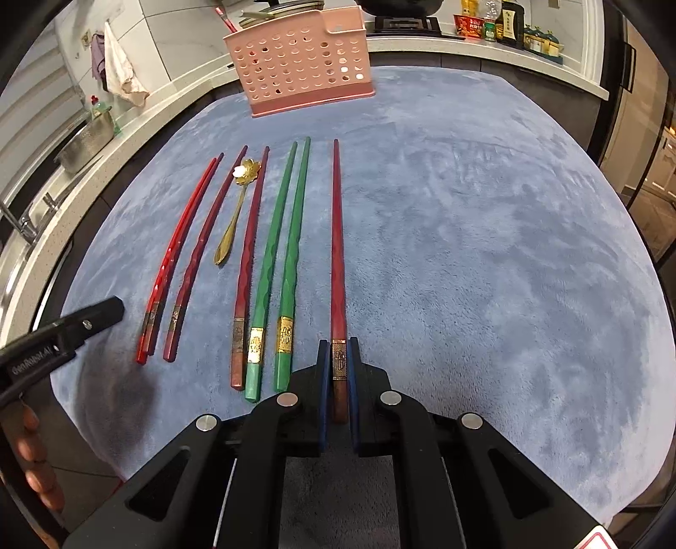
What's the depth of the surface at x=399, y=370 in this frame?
The depth is 11.6 cm.
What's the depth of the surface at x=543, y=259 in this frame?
The depth is 12.9 cm.
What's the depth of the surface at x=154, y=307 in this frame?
The depth is 16.0 cm.
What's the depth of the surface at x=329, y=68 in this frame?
The depth is 25.7 cm.
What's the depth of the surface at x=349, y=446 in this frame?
The depth is 10.1 cm.
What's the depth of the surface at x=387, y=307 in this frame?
The depth is 13.4 cm.
